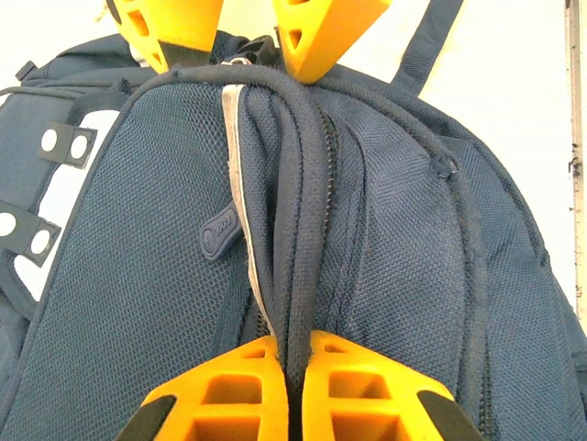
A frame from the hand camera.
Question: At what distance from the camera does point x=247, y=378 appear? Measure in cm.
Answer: 7.1 cm.

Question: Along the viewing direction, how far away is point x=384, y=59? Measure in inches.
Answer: 10.8 in.

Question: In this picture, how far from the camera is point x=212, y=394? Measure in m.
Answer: 0.068 m.

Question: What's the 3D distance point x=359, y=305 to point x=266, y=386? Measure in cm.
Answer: 4.0 cm.

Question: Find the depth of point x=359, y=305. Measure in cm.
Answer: 9.8 cm.

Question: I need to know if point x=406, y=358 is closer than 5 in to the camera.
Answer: Yes.

